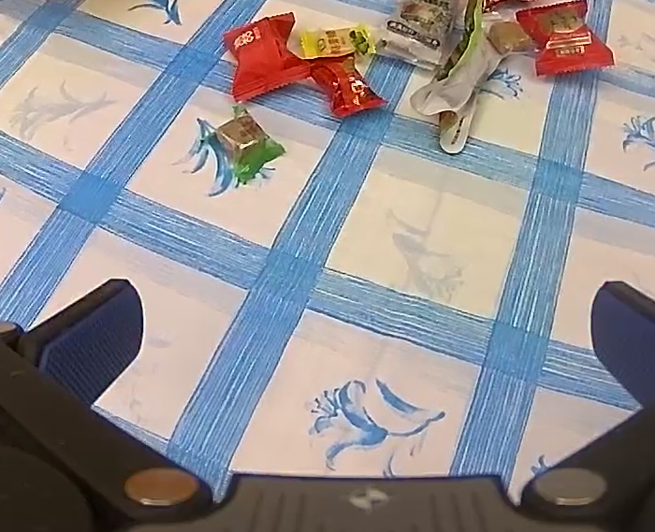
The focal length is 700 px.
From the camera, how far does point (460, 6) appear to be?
45.6 centimetres

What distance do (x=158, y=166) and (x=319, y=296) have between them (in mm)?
119

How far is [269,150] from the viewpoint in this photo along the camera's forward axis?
1.272 ft

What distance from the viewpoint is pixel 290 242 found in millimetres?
361

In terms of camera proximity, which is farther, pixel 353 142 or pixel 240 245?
pixel 353 142

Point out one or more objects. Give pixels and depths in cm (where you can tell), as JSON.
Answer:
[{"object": "table", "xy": [386, 199], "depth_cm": 37.7}, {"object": "long silvery wrapper", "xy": [457, 78], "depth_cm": 39.4}, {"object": "clear grey-printed packet", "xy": [424, 12]}]

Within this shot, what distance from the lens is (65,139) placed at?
38.7 cm

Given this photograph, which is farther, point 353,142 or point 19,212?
point 353,142

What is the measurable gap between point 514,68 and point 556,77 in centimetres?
2.9

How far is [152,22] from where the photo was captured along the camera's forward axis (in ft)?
1.447

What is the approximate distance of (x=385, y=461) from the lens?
0.304m

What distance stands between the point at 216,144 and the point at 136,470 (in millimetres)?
337

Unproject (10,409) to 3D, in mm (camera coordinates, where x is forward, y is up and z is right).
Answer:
(78, -19, -38)

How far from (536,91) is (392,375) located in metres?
0.215

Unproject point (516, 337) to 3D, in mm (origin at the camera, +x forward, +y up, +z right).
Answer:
(335, -38, 92)

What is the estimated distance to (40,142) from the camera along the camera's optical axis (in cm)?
38.6

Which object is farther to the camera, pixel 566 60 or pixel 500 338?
pixel 566 60

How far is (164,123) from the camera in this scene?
0.397 meters
